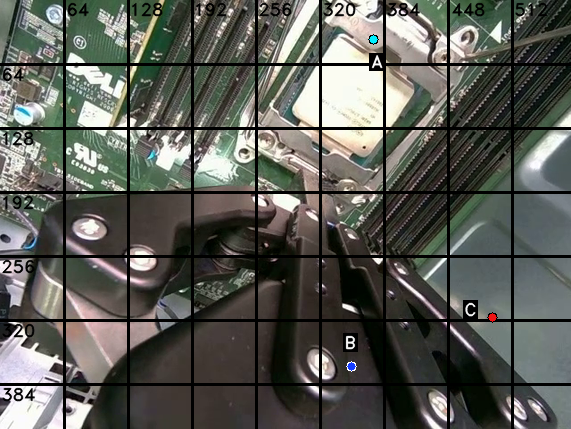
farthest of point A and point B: point A
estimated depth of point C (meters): 0.152
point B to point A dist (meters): 0.126
